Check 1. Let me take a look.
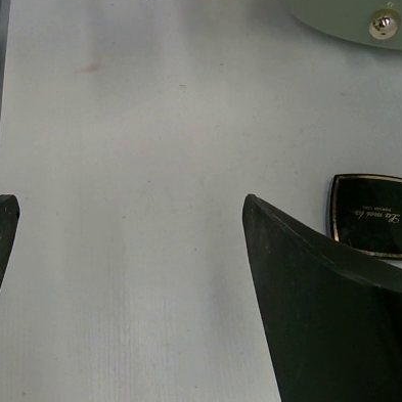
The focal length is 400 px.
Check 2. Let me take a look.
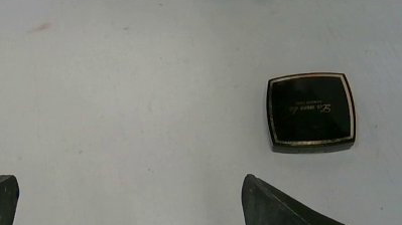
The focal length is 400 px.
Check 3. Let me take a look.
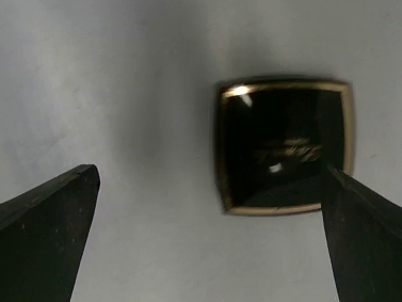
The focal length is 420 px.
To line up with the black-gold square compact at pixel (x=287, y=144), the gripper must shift right.
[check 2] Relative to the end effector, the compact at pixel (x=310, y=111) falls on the right.
